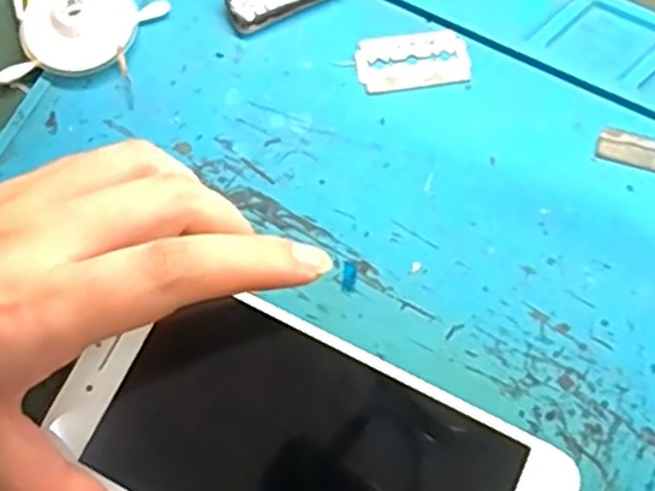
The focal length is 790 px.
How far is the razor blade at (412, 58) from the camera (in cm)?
30.0
